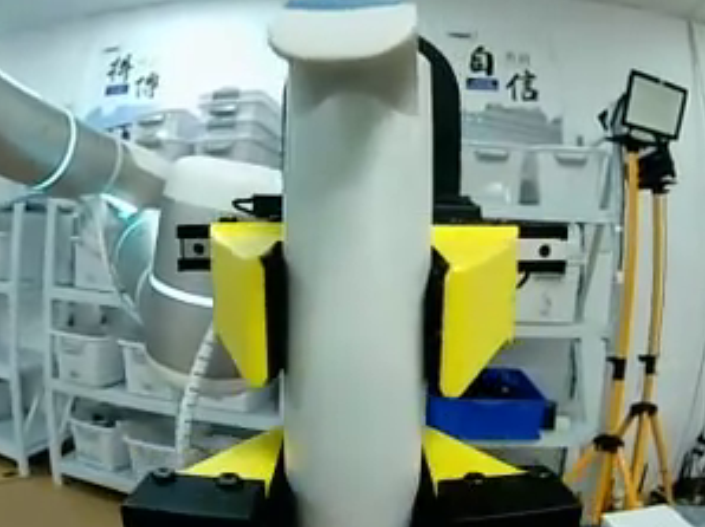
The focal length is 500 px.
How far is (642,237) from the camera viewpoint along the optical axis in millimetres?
2120

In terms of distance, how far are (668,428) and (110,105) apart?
3497 millimetres

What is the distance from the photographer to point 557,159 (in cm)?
171.2

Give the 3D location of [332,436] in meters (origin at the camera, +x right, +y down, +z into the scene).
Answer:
(-0.003, 0.028, 0.078)

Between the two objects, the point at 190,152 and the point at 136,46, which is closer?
the point at 190,152

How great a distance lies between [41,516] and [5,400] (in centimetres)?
102.1

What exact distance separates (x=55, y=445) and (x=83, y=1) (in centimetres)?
249.5

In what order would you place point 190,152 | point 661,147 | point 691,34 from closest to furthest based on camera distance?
1. point 661,147
2. point 190,152
3. point 691,34

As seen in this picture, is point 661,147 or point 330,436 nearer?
point 330,436

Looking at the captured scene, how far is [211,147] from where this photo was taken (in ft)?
6.108

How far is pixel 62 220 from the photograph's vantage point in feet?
7.506

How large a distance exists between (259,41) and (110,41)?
984 mm

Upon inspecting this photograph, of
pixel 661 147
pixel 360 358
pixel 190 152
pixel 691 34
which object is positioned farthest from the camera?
pixel 691 34

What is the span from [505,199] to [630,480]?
113.2cm

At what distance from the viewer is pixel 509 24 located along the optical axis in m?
2.262

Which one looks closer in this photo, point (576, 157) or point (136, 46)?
point (576, 157)

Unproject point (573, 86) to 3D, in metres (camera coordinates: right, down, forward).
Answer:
(1.111, -0.884, 2.218)

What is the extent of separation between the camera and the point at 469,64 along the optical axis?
228.1cm

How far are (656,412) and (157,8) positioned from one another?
327.9 cm

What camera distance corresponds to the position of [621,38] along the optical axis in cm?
219.3

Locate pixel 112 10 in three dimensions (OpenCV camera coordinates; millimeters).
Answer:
(-1488, -1550, 2537)

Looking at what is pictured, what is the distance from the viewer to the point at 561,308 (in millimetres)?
1654

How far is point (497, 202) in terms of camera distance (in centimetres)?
176.3
